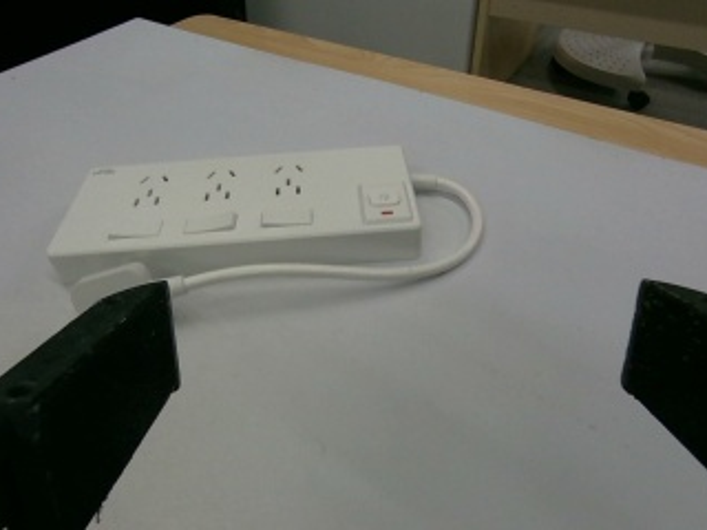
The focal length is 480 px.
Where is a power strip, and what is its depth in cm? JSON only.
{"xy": [319, 206], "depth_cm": 28.5}
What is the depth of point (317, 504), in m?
0.191
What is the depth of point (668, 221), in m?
0.299
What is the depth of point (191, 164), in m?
0.322
